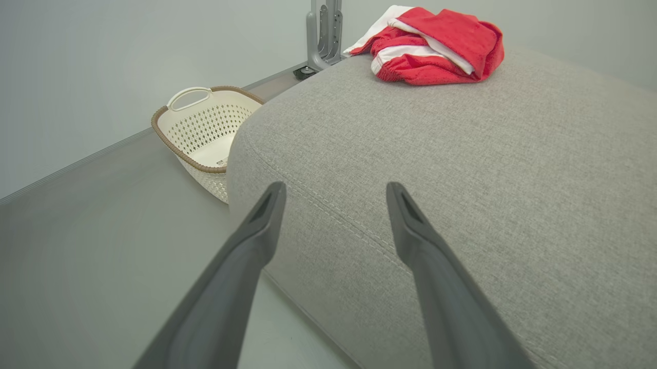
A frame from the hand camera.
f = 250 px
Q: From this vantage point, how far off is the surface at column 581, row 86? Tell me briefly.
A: Somewhere near 298 millimeters.
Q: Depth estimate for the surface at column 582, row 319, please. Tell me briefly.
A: 144 millimeters, roughly.
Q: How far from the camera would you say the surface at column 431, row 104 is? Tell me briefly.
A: 266 millimeters or so.
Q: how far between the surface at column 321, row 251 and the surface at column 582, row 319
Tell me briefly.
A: Around 180 millimeters, point to point.
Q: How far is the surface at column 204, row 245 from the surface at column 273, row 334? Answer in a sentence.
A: It comes to 203 millimeters.
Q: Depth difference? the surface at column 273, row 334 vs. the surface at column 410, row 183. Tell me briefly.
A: Around 160 millimeters deeper.
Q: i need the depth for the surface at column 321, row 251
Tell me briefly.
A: Looks like 217 millimeters.
